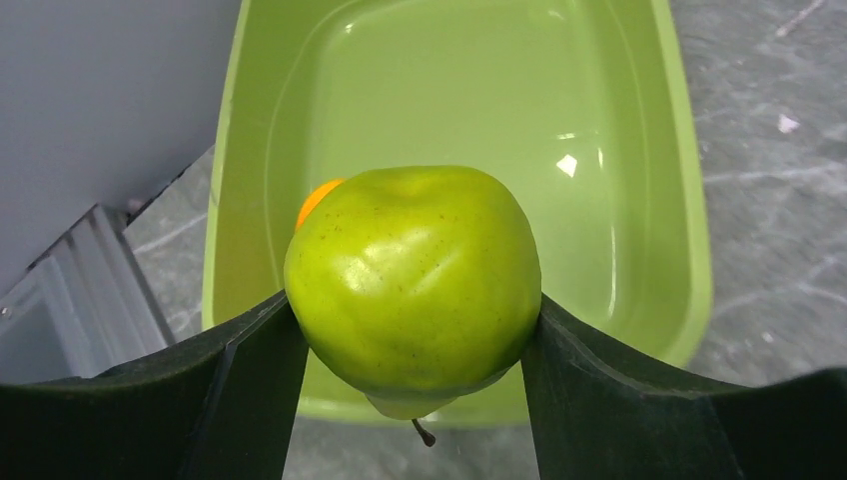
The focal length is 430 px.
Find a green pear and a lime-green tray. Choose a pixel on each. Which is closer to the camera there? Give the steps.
Green pear: at (415, 280), depth ≈ 9.8 cm
Lime-green tray: at (639, 150), depth ≈ 25.6 cm
Compare the depths: 9.8 < 25.6
Closer to the camera: green pear
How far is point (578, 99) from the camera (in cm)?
31.0
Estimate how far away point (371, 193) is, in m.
0.111
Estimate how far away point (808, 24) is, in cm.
28.4
